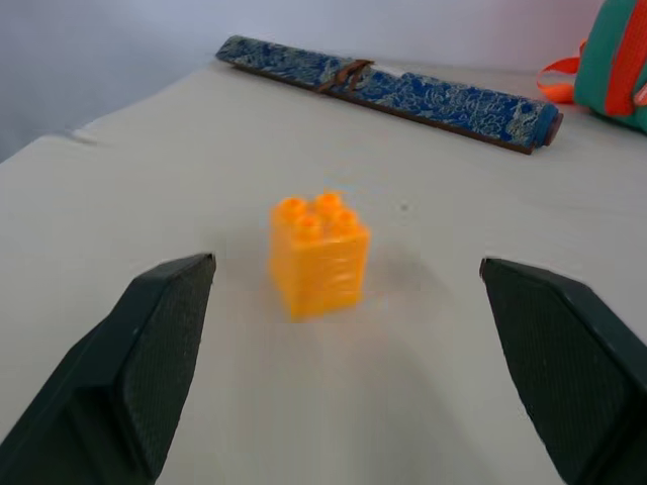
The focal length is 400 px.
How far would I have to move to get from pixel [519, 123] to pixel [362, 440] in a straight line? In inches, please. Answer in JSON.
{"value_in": 12.5}

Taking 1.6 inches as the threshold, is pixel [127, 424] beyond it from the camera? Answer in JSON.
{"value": true}

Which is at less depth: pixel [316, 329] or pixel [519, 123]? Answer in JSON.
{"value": "pixel [316, 329]"}

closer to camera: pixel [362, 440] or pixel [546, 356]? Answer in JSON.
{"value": "pixel [546, 356]"}

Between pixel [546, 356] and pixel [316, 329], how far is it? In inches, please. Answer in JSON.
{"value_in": 3.8}

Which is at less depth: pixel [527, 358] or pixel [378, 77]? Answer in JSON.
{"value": "pixel [527, 358]"}

